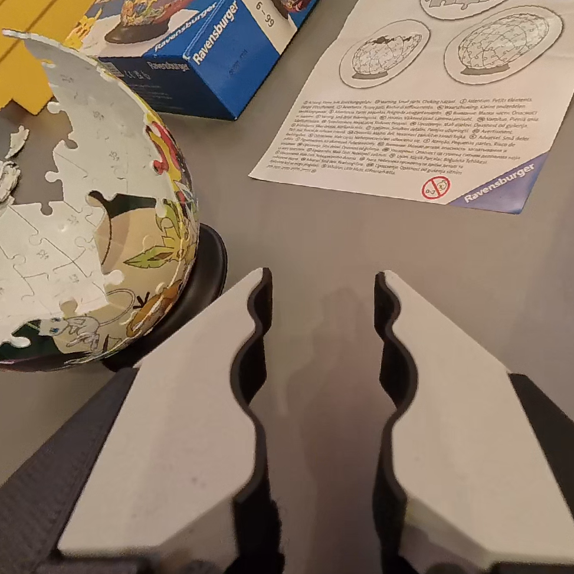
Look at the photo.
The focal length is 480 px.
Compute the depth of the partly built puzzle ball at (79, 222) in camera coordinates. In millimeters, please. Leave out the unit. 275
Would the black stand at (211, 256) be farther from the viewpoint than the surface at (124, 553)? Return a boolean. True
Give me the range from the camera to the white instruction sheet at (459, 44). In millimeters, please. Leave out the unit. 235
